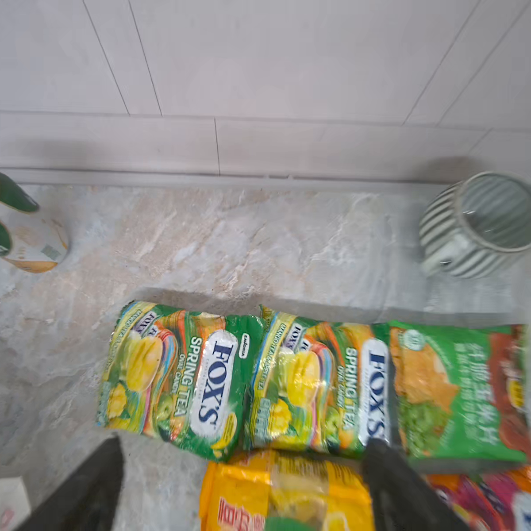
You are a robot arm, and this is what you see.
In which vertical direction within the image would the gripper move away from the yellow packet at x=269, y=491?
up

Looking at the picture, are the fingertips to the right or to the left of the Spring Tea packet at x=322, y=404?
left

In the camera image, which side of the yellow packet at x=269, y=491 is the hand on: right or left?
left

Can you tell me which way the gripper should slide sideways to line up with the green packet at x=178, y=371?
left

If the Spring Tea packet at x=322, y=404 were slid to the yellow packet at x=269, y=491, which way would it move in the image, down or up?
down

